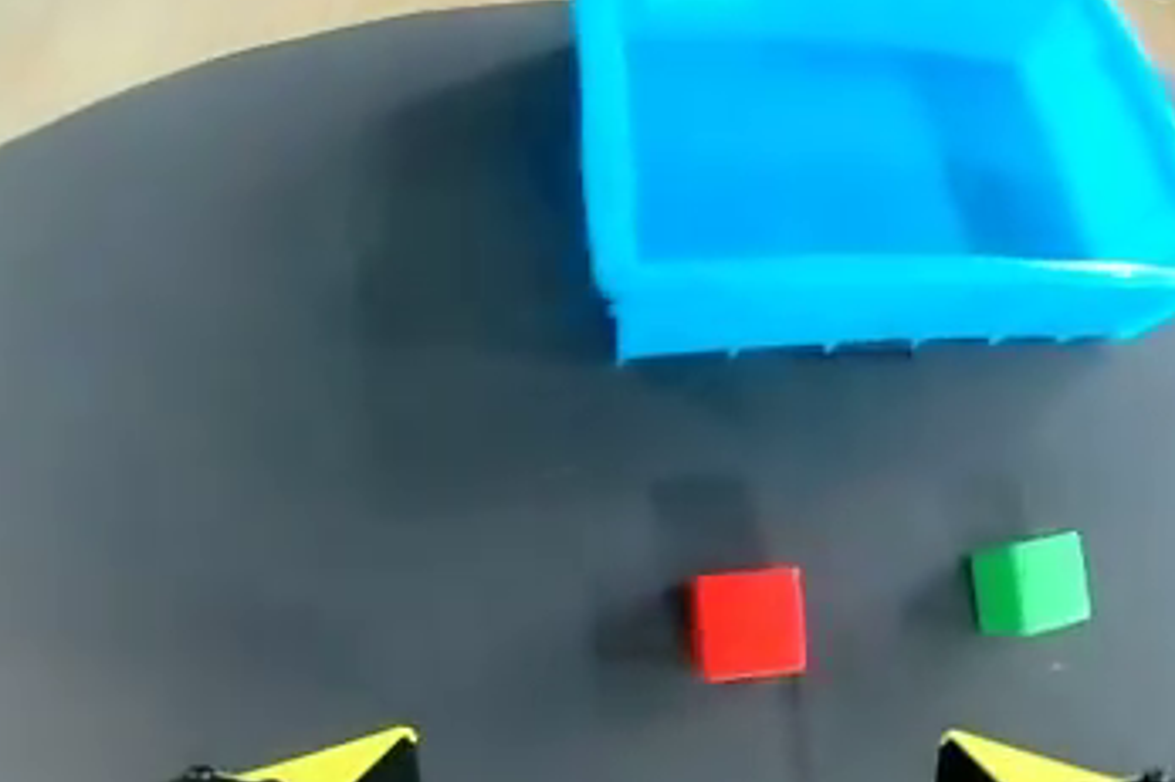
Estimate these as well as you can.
Of the two ends of the x-interval covering the small red cube at pixel x=746, y=621 and the small green cube at pixel x=1031, y=583, which, right or left, is set by the small green cube at pixel x=1031, y=583?
A: right
B: left
A
Picture this frame reflected across its vertical center line. On which side of the small red cube at pixel x=746, y=621, left or right, does the small green cube at pixel x=1031, y=583 land?
A: right
B: left
B
Is a left pan the correct fix for the blue plastic box at pixel x=871, y=130 being off-centre?
A: yes
B: no
B
